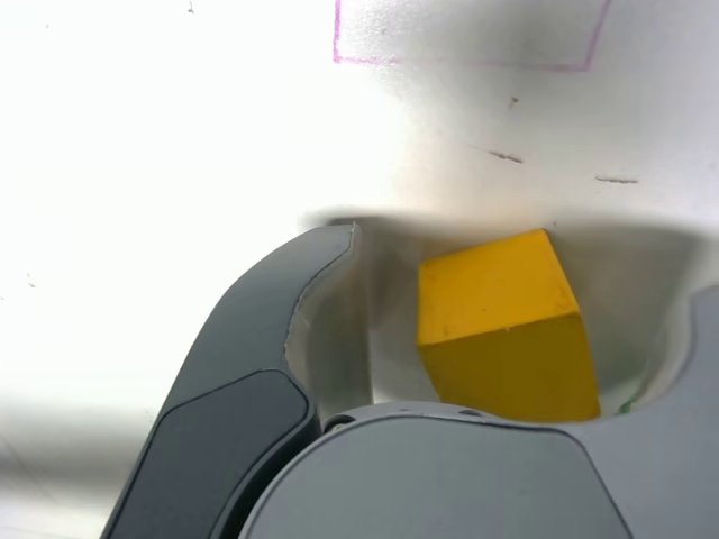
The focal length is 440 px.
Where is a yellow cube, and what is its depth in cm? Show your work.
Location: (502, 345)
Edges: (422, 358), (581, 320)
Apparent size = sqrt((581 - 422)^2 + (358 - 320)^2) = 163 px
Physical size: about 3.9 cm
Depth = focal length * physical size / apparent size = 440 * 3.9 / 163 = 10.5 cm
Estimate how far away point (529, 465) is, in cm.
5.3
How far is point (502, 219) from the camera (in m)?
0.13
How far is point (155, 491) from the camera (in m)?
0.06
